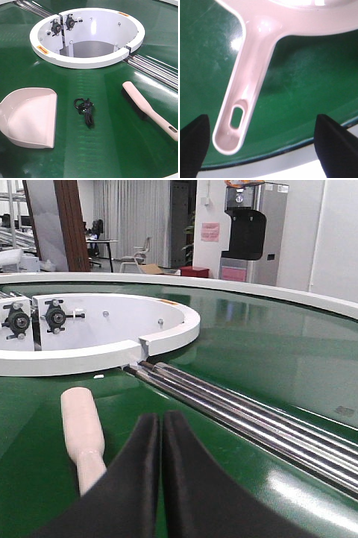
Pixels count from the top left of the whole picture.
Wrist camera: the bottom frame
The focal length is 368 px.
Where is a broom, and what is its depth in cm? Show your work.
Pixel: (84, 430)
Endpoints: (65, 444), (103, 435)
Size in pixels = √((103 − 65)² + (444 − 435)²) = 39 px
True size ≈ 3.7 cm
Depth = focal length × true size / size in pixels = 368 × 3.7 / 39 = 34.9 cm
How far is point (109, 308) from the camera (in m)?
1.169
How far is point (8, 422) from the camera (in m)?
0.496
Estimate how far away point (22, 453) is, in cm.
43.1
